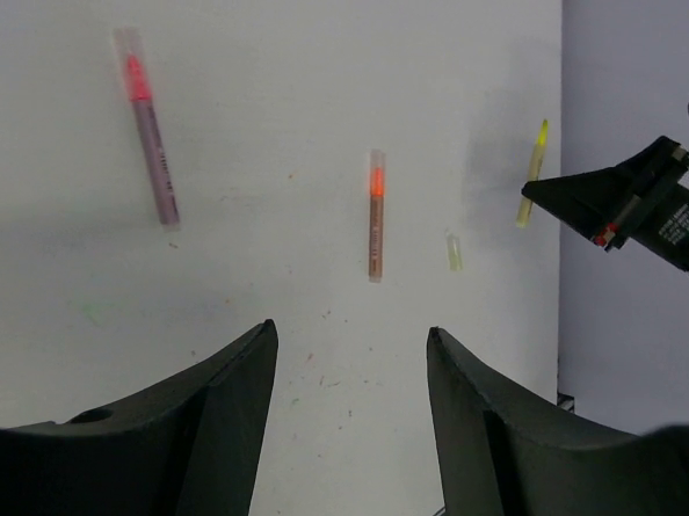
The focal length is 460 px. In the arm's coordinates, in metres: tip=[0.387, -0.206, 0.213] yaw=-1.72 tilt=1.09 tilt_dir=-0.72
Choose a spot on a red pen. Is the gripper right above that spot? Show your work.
Red pen: pixel (128, 37)
Going straight down, the gripper lands at: (139, 297)
Error right in the image: about -0.008 m
Error up in the image: about 0.156 m
Image right, in the arm's axes = (cos(yaw), sin(yaw)) = (cos(-1.72), sin(-1.72)) = (-0.149, -0.989)
Image up, in the arm's axes = (-sin(yaw), cos(yaw)) = (0.989, -0.149)
Move = error right * image right + error up * image up = -0.008 * (-0.149, -0.989) + 0.156 * (0.989, -0.149) = (0.155, -0.015) m
Goal = tip + move = (0.387, -0.206) + (0.155, -0.015) = (0.542, -0.221) m
Distance to move = sqrt(0.155^2 + (-0.015)^2) = 0.156 m
Lined up (within 0.02 m)? 0.156 >= 0.02, so no
